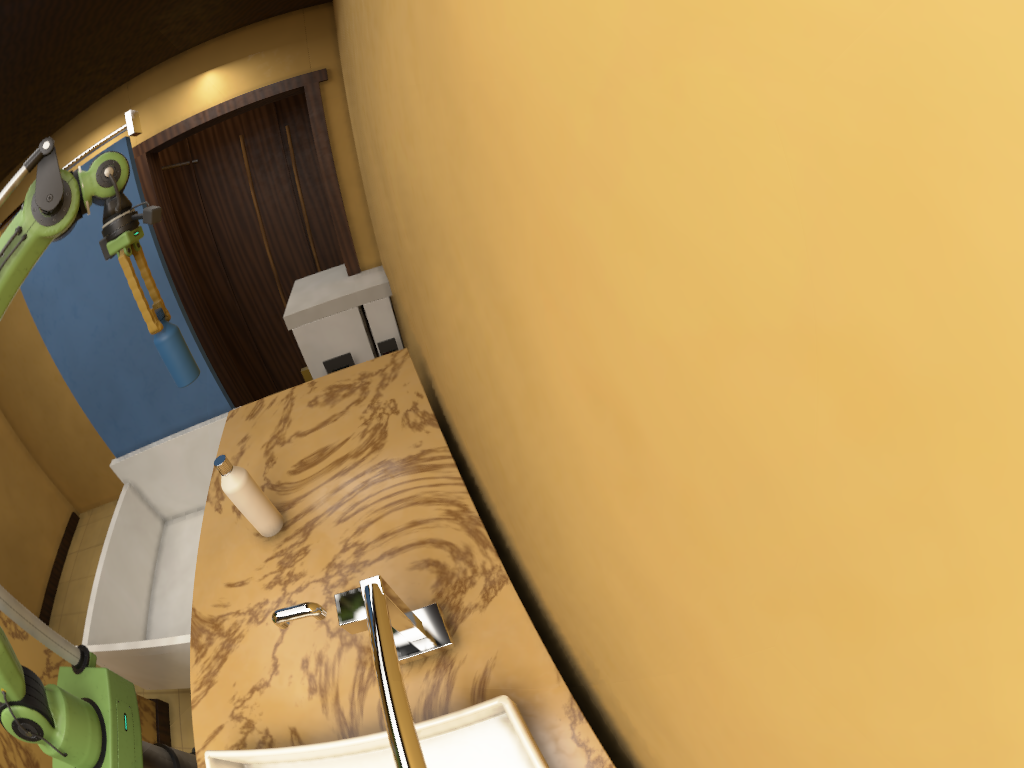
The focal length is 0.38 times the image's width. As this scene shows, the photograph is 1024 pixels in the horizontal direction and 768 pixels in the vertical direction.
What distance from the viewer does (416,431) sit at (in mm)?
949

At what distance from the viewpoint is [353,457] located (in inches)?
35.14

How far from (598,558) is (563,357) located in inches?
5.76

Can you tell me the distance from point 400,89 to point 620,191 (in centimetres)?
40.0

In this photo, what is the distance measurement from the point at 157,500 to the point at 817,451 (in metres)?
2.502

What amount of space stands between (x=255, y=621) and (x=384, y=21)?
1.000 meters

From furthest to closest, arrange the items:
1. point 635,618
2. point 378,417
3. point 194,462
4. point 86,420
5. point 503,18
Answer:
point 86,420, point 194,462, point 378,417, point 635,618, point 503,18

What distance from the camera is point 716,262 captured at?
0.286 feet

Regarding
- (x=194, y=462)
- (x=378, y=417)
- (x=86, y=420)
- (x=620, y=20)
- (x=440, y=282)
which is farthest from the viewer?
(x=86, y=420)

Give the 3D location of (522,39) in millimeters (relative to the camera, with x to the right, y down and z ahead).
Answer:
(4, -145, 118)

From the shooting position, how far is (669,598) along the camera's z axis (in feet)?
0.536

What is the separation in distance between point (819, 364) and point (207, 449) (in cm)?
209.3

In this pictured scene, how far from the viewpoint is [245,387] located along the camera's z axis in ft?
7.244

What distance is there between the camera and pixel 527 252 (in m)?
0.196

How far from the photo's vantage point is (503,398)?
0.351 meters

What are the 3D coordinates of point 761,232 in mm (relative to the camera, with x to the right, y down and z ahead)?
(56, -34, 71)

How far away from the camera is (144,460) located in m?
1.301

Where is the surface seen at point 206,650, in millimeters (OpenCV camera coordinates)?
(-606, 528, 467)

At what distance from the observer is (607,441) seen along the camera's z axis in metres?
0.182

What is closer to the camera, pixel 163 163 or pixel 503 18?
pixel 503 18

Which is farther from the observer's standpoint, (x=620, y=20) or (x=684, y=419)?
(x=684, y=419)

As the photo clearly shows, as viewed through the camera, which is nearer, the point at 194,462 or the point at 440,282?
the point at 440,282

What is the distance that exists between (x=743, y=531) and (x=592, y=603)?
23.9 centimetres
